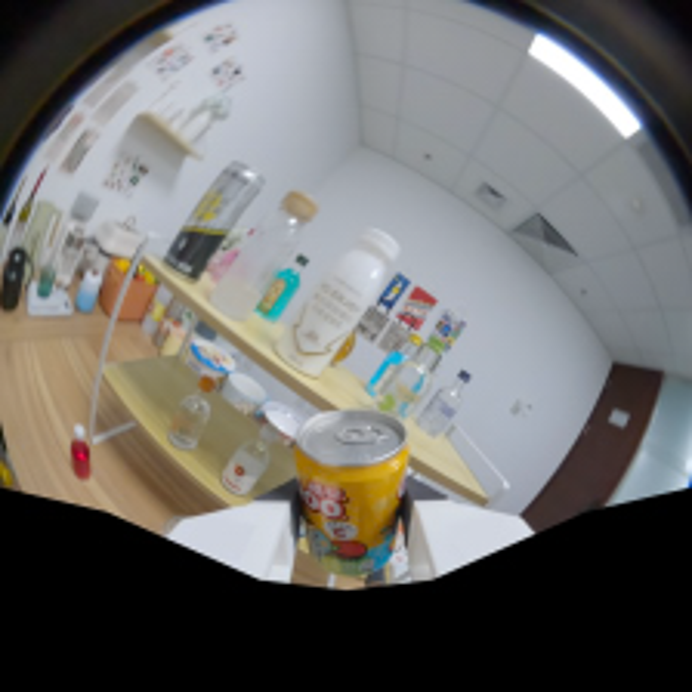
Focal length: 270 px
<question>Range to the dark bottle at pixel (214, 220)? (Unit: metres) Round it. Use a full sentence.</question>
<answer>The dark bottle at pixel (214, 220) lies at roughly 0.24 metres from the camera.</answer>
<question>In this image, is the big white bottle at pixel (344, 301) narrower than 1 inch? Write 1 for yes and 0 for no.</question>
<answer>0</answer>
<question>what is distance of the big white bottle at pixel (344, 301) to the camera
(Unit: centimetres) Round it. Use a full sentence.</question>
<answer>Along the camera's viewing axis, the big white bottle at pixel (344, 301) is 23 centimetres out.</answer>
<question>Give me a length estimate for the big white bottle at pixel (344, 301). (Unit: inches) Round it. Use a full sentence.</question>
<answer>The longest visible dimension of the big white bottle at pixel (344, 301) is 6 inches.</answer>
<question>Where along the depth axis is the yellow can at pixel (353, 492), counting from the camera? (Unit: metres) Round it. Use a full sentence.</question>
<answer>The camera sees the yellow can at pixel (353, 492) at a depth of 0.09 metres.</answer>
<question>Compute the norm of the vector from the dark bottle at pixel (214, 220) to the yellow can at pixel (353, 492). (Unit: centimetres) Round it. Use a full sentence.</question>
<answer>The actual distance between the dark bottle at pixel (214, 220) and the yellow can at pixel (353, 492) is close to 28 centimetres.</answer>
